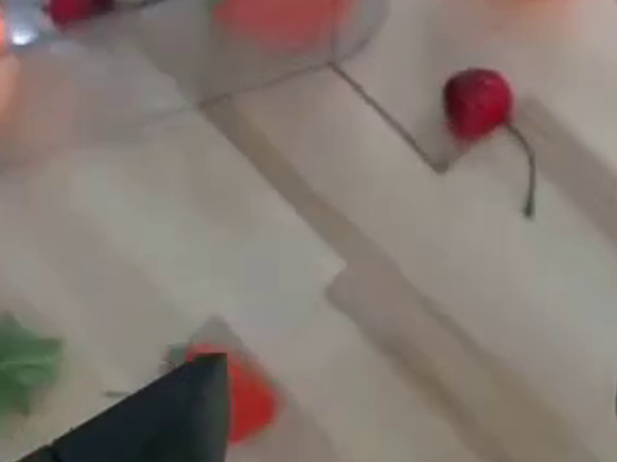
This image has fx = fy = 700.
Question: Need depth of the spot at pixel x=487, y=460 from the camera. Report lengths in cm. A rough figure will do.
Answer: 22 centimeters

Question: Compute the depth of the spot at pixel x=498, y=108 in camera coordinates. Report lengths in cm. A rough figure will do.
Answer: 22 centimeters

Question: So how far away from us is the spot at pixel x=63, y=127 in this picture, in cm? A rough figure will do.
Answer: 26 centimeters

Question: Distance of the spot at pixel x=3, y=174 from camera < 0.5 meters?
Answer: Yes

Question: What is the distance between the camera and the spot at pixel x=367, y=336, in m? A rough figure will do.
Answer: 0.23 meters

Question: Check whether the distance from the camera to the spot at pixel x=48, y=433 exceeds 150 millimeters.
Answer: Yes

